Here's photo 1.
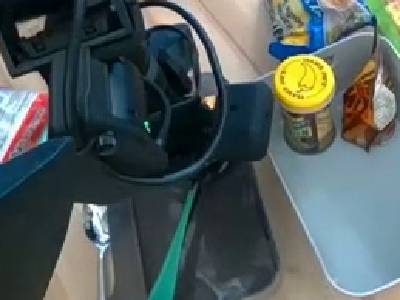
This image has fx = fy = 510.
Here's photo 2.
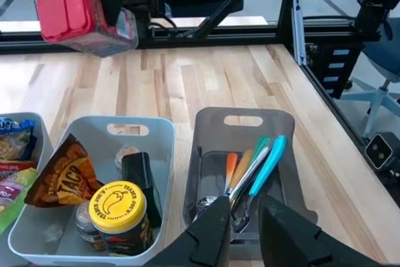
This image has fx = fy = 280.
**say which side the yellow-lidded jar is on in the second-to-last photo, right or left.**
right

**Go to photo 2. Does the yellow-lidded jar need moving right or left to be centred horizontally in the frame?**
right

